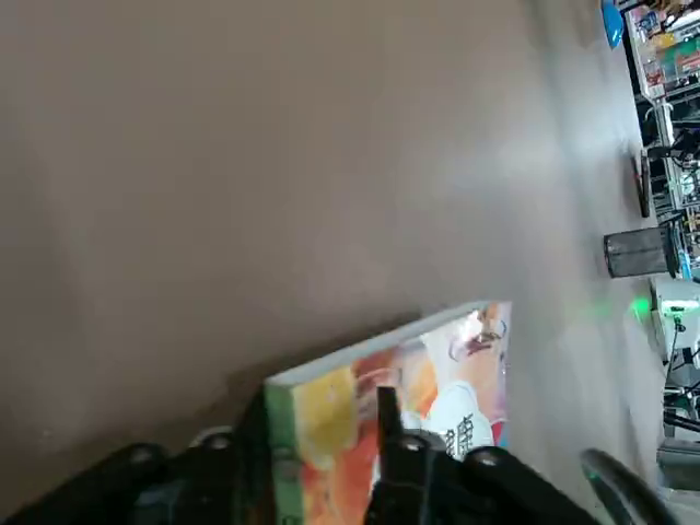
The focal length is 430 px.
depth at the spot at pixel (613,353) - 65.6 cm
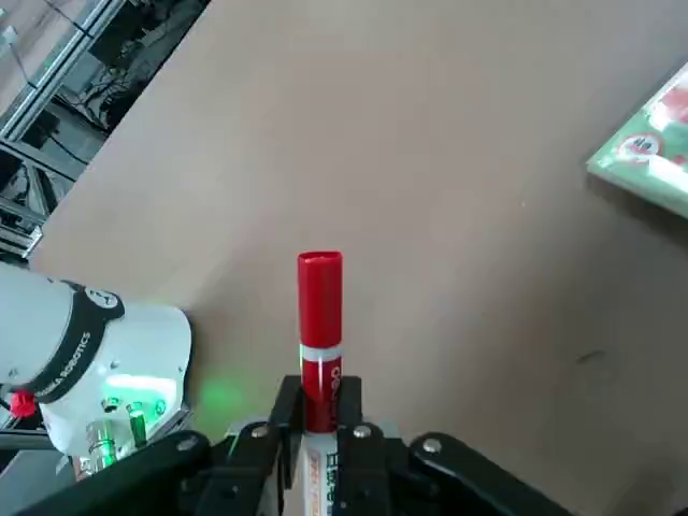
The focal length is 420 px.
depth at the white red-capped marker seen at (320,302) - 13.8 cm
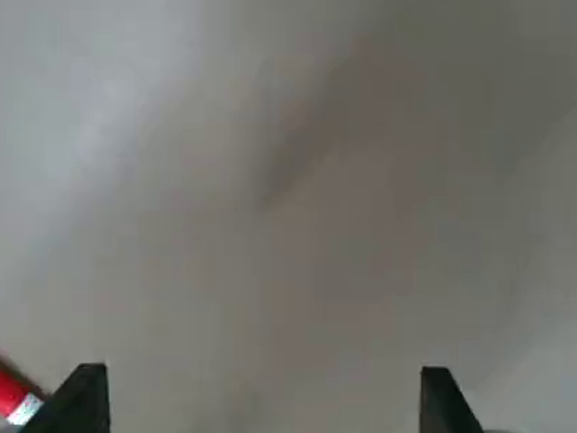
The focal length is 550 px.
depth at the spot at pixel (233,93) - 22.1 cm
